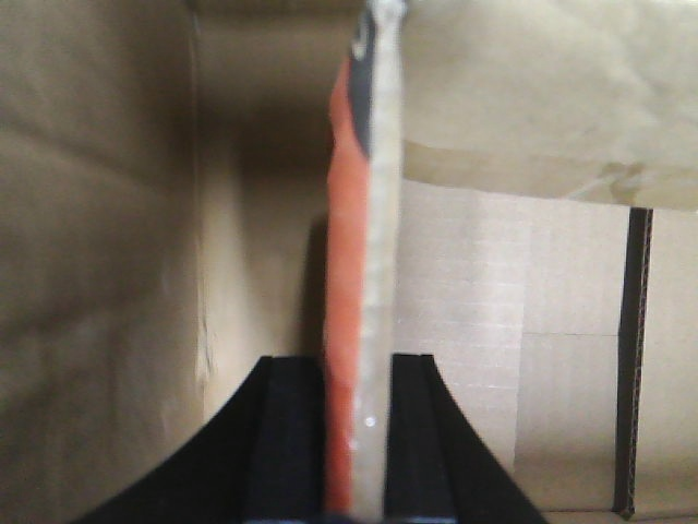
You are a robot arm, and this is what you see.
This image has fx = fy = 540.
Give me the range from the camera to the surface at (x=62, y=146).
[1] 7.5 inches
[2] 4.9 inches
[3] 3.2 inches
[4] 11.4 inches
[2]
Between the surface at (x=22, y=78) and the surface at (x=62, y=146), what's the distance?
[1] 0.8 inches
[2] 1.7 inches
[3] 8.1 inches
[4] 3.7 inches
[1]
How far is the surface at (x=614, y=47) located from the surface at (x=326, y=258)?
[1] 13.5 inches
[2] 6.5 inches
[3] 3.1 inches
[2]
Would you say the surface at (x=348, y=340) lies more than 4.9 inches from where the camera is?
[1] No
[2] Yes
[1]
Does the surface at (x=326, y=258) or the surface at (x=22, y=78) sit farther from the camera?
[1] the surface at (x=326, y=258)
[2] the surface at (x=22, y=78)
[1]
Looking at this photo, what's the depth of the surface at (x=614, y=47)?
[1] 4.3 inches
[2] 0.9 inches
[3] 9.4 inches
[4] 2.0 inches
[1]
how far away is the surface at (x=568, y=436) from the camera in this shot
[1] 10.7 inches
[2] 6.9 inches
[1]
